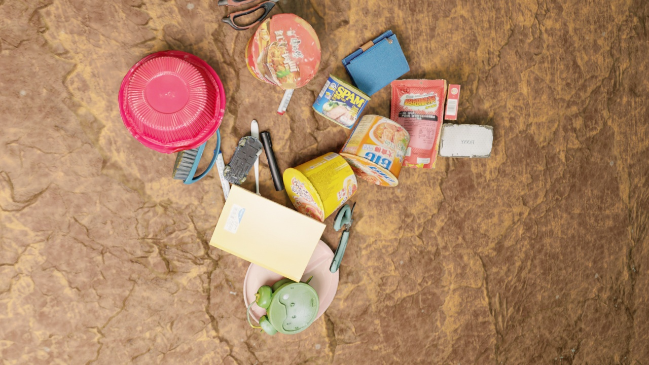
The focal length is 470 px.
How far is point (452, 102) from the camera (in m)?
1.077
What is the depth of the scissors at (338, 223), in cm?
102.5
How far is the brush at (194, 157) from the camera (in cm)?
90.5
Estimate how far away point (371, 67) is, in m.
1.023
